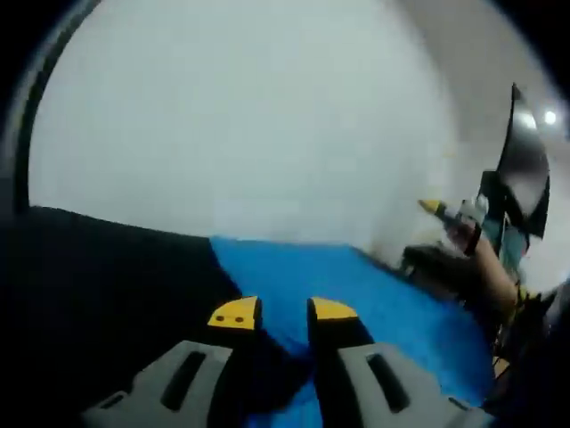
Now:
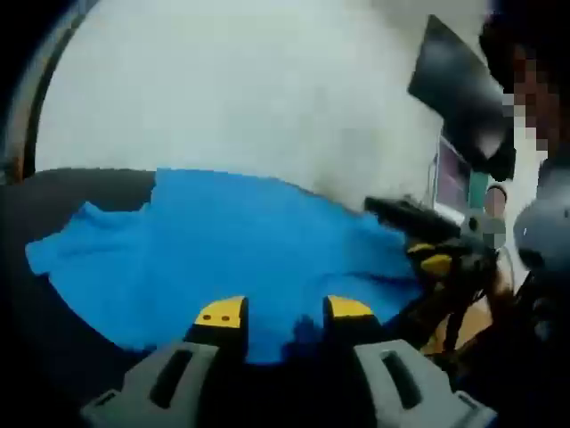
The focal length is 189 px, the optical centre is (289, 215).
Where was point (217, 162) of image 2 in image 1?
[296, 237]
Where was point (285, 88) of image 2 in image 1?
[370, 153]
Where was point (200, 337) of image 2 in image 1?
on the gripper
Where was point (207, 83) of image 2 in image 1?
[296, 137]
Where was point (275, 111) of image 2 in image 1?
[358, 180]
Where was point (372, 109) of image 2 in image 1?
[428, 170]
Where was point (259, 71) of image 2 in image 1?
[350, 130]
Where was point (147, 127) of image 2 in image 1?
[211, 187]
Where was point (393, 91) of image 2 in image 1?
[443, 148]
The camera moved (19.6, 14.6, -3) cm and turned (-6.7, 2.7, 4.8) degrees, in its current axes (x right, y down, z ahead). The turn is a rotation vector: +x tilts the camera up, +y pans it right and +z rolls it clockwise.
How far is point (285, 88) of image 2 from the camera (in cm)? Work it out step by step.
Match in image 1: (370, 153)
Lens distortion: too large to triangulate
Depth by eye: about 48.3 cm
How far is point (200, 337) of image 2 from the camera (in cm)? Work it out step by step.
Match in image 1: it moves with the camera, so can't triangulate
Depth by eye: about 6.4 cm
